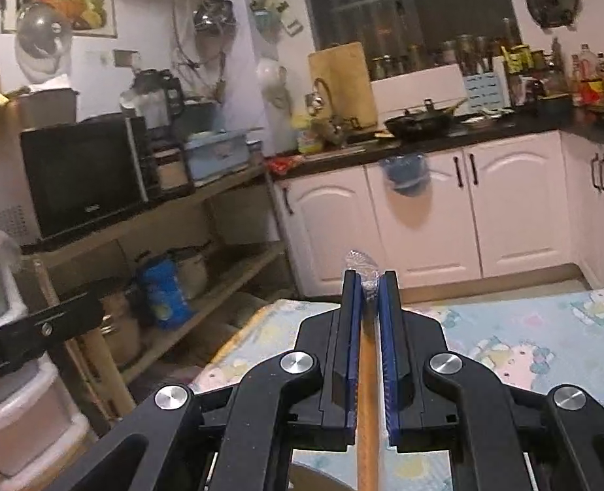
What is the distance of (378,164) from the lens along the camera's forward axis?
1570mm

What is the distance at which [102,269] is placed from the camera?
133.9 cm

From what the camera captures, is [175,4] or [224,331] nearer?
[224,331]

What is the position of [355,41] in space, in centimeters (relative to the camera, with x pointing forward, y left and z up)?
(207.2, -28.4, 116.0)

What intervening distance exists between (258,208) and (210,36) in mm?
928

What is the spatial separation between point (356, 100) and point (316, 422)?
2.102 m

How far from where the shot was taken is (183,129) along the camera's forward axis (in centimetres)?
144.5

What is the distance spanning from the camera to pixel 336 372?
0.085 metres

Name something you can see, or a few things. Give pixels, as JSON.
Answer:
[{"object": "darker chopsticks", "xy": [371, 469]}]

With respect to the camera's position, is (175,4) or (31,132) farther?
(175,4)

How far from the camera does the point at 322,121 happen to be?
1.945 metres

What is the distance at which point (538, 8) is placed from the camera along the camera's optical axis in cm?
147.8

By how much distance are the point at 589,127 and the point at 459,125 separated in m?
0.689

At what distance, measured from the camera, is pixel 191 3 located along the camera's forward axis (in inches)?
69.72

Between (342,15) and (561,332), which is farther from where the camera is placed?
(342,15)

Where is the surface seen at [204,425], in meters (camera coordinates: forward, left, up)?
(0.076, 0.021, -0.037)

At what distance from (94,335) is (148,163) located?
104.1 centimetres

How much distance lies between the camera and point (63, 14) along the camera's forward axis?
3.717 ft
